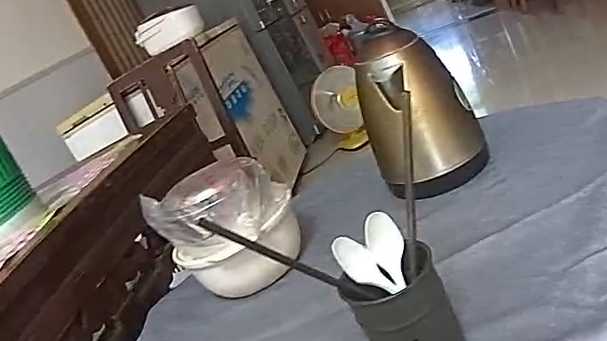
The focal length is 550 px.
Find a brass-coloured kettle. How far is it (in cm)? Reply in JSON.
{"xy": [394, 59], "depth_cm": 64.6}
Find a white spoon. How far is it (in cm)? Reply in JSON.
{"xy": [384, 239], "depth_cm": 44.5}
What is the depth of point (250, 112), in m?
2.425
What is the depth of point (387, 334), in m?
0.415
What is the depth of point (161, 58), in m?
1.704
